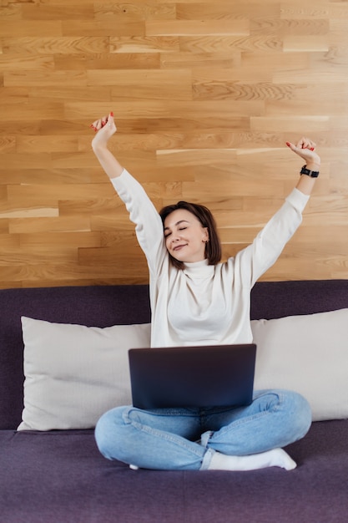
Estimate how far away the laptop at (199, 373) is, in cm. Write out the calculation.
Edge pixels: (129, 379), (254, 374)
True size ≈ 36.7 cm
Size in the image = √((254 - 129)² + (379 - 374)²) = 125 px
Focal length ≈ 610 px
Distance from the camera = focal length × true size / size in the image = 610 × 36.7 / 125 = 179.1 cm
